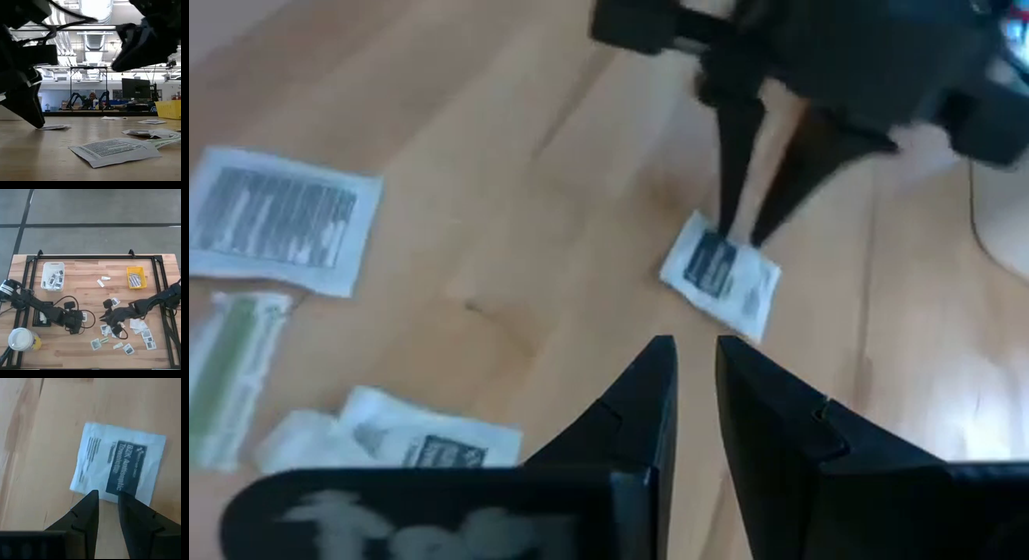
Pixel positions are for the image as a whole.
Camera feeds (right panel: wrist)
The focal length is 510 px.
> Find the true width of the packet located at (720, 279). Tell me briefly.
About 5.6 centimeters across.
